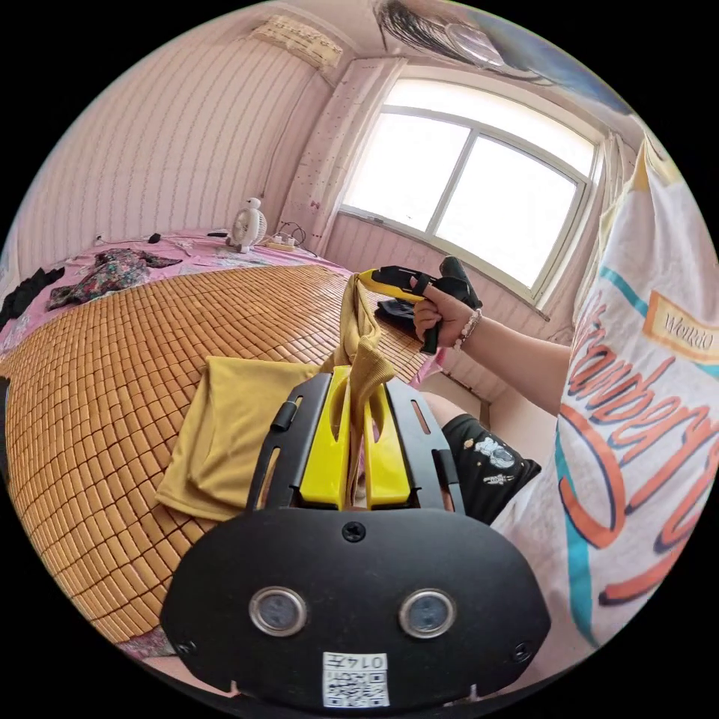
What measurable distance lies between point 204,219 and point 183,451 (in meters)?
2.05

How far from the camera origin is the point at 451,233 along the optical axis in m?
1.48

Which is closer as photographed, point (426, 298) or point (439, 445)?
point (439, 445)

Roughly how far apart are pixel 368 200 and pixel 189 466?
2.26 metres

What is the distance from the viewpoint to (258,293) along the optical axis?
26.32 inches

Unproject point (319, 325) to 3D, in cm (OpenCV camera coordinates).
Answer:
(-13.6, -12.5, 63.9)

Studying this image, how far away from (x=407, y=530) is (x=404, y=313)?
2.609ft

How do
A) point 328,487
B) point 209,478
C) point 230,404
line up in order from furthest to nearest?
point 230,404 → point 209,478 → point 328,487

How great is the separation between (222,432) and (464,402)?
70.96 inches

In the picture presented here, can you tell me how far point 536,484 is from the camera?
8.21 inches

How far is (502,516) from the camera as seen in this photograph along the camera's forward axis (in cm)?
20.3

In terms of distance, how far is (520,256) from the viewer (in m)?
1.28

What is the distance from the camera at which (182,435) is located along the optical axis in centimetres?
24.0

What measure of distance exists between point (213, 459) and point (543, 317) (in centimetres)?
198.7

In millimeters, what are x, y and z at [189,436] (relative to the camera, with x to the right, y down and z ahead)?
(-265, 107, 246)

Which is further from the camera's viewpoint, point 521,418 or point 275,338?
point 521,418

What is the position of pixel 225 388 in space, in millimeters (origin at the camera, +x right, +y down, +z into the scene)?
(-253, 41, 340)

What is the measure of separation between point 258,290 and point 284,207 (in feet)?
6.12

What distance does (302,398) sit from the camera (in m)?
0.10

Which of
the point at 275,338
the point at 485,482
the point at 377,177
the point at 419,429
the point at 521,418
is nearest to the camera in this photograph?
the point at 419,429

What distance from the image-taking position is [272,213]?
176.7 centimetres

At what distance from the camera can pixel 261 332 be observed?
0.51 meters

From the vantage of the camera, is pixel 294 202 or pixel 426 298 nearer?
pixel 426 298
